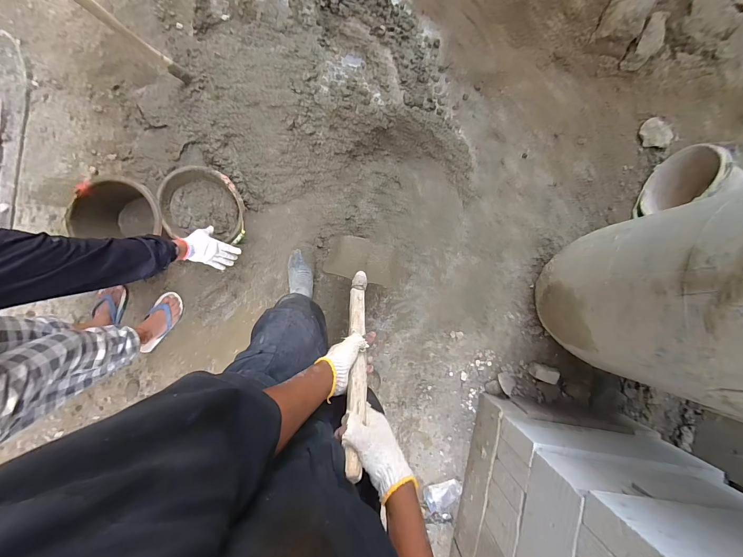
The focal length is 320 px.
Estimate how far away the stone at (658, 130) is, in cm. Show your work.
Edges: (637, 133), (674, 133)
Actual size ≈ 15.2 cm
Size in the image = 674 - 637 = 37 px
Distance = focal length · actual size / size in the image = 320 · 15.2 / 37 = 131.5 cm
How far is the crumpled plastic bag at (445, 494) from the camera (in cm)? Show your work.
Edges: (423, 493), (461, 493)
Actual size ≈ 15.9 cm
Size in the image = 461 - 423 = 38 px
Distance = focal length · actual size / size in the image = 320 · 15.9 / 38 = 133.9 cm
